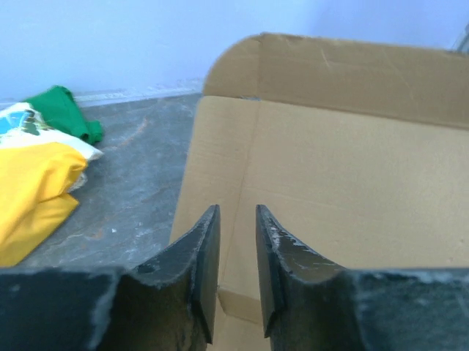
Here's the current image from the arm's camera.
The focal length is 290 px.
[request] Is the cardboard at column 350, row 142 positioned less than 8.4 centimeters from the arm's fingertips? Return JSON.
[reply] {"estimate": false}
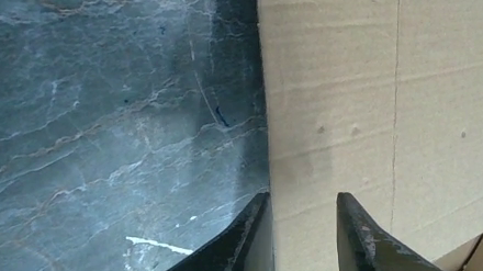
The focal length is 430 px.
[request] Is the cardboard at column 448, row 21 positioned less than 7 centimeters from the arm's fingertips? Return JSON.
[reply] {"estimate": false}
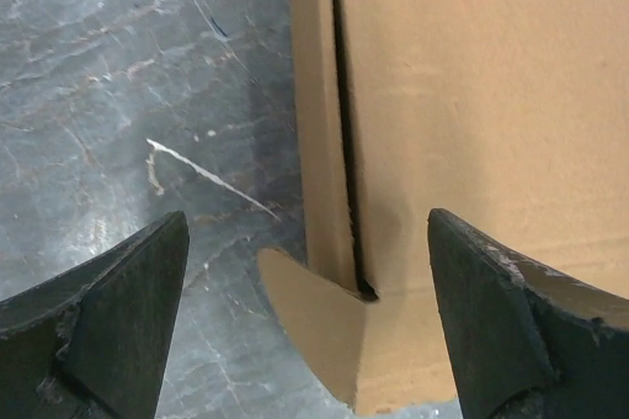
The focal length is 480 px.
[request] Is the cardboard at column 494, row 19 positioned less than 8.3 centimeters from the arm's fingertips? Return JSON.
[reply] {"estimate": false}
